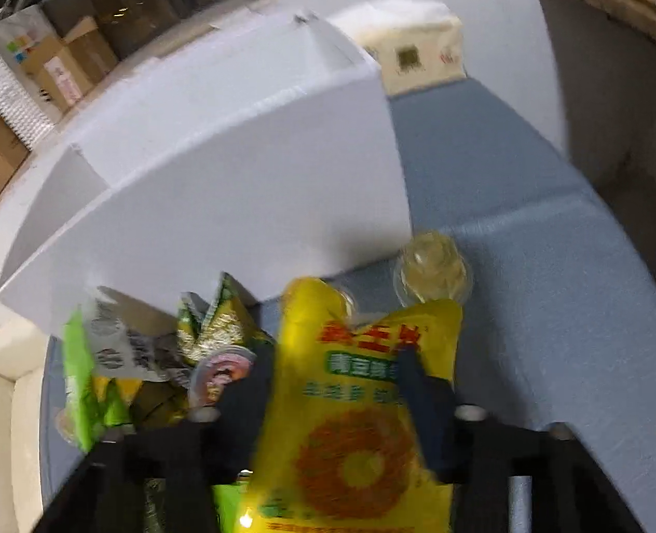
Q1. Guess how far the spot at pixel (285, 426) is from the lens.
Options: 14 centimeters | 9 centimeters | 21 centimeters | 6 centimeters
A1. 9 centimeters

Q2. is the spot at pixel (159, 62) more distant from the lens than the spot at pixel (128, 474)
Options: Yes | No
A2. Yes

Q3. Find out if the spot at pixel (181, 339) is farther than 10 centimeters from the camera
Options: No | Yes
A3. Yes

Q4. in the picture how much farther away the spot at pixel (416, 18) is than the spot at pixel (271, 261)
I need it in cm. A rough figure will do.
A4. 4 centimeters

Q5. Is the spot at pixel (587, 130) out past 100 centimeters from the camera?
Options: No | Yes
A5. No

